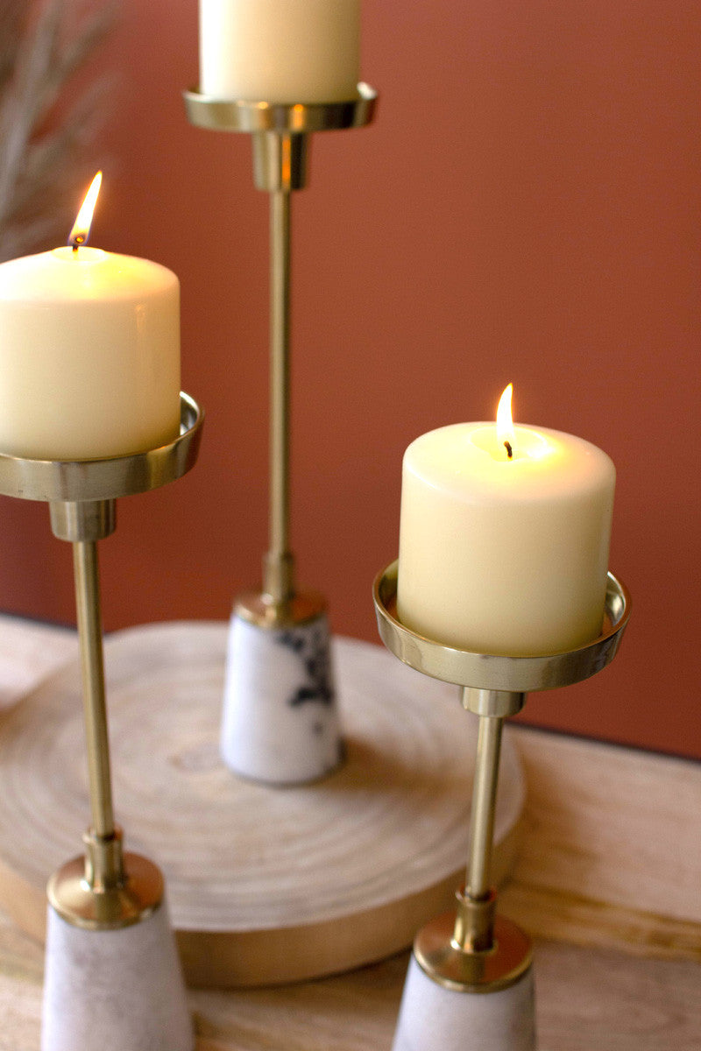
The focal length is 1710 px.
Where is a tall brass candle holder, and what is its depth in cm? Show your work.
Pixel: (279, 614)
Endpoints: (279, 104), (279, 782)
Apparent span = 782 - 104 = 678 px
Actual span: about 34.1 cm
Depth = focal length * actual span / apparent span = 1710 * 34.1 / 678 = 86.0 cm
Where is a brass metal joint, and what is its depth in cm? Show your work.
Pixel: (474, 921)
Endpoints: (470, 951), (477, 899)
Apparent span = sqrt((477 - 470)^2 + (951 - 899)^2) = 52 px
Actual span: about 2.0 cm
Depth = focal length * actual span / apparent span = 1710 * 2.0 / 52 = 65.8 cm
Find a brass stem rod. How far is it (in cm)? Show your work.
Pixel: (279, 395)
Endpoints: (279, 190), (279, 600)
Apparent span = 600 - 190 = 410 px
Actual span: about 19.6 cm
Depth = focal length * actual span / apparent span = 1710 * 19.6 / 410 = 81.7 cm
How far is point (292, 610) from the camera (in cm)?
86.2
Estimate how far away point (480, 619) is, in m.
0.558
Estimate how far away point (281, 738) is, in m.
0.867
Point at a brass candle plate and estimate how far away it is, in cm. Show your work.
Pixel: (497, 662)
Endpoints: (381, 639), (615, 653)
Apparent span = sqrt((615 - 381)^2 + (653 - 639)^2) = 234 px
Actual span: about 7.6 cm
Depth = focal length * actual span / apparent span = 1710 * 7.6 / 234 = 55.5 cm
